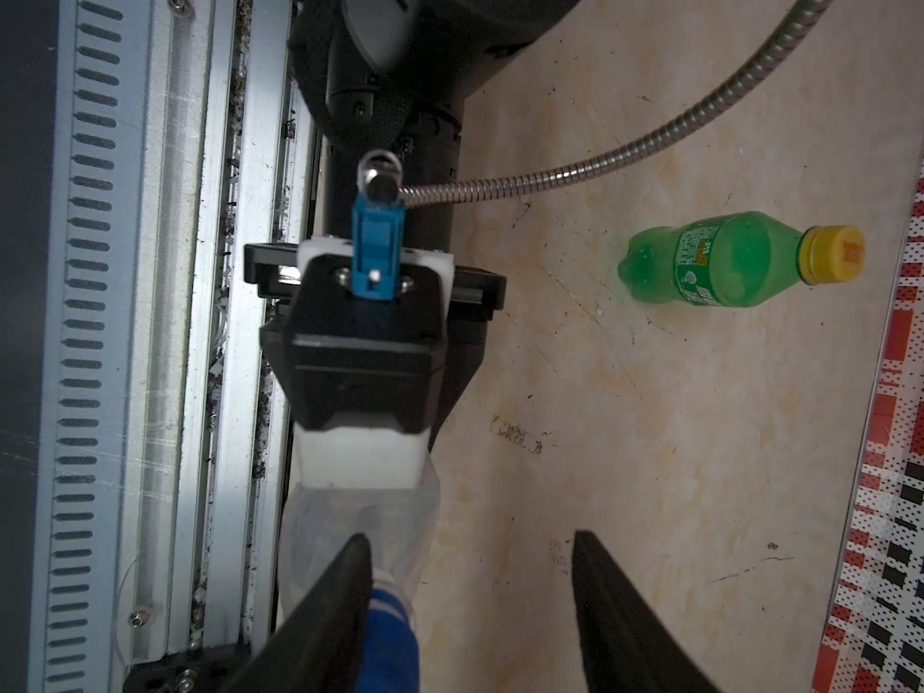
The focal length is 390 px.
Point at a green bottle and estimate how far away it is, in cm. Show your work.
Location: (726, 261)
Opposite edges: (733, 214), (749, 306)
Size in pixels = sqrt((749 - 733)^2 + (306 - 214)^2) = 93 px
True size: about 5.9 cm
Depth = focal length * true size / size in pixels = 390 * 5.9 / 93 = 24.7 cm
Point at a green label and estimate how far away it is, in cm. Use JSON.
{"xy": [695, 241], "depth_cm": 27.8}
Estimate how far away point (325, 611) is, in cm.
7.0
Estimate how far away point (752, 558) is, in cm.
47.7
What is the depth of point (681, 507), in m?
0.424
